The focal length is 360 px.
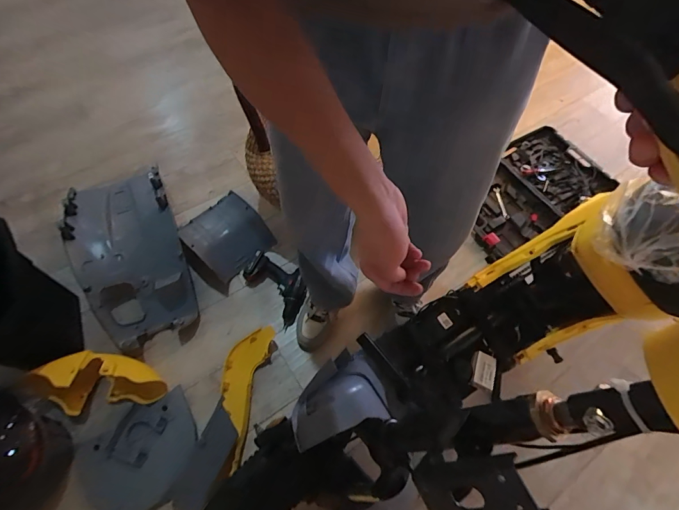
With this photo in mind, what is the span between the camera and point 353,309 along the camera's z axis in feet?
3.880

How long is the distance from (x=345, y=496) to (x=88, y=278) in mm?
921

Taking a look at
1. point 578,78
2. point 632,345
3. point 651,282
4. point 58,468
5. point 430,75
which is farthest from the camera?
point 578,78

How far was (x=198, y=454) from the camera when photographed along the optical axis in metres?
0.918

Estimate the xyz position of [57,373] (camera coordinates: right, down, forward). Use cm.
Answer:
(-68.9, 29.0, 88.6)

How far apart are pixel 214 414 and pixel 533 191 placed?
137.4cm

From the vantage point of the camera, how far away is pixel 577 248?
28.56 inches

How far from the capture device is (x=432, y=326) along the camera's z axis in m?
0.922

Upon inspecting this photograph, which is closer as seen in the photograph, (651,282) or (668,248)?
(668,248)

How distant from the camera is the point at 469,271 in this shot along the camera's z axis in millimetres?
1382

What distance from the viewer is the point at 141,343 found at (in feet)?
3.474

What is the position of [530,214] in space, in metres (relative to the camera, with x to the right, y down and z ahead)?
(0.727, -0.153, 1.383)

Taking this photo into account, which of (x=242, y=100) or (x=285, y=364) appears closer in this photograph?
(x=242, y=100)

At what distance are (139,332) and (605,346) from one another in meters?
1.431

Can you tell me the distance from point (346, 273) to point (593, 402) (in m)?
0.726

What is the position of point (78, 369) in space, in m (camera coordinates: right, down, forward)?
(-0.665, 0.292, 0.924)

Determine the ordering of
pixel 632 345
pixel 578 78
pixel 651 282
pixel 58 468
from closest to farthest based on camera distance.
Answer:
pixel 651 282, pixel 58 468, pixel 632 345, pixel 578 78

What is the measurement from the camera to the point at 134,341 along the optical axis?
3.415 feet

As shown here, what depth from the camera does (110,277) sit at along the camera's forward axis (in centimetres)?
110.1

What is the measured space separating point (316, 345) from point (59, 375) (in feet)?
2.166

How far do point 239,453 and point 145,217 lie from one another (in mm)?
789

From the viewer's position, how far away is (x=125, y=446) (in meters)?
0.933

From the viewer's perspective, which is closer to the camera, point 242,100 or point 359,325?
point 242,100
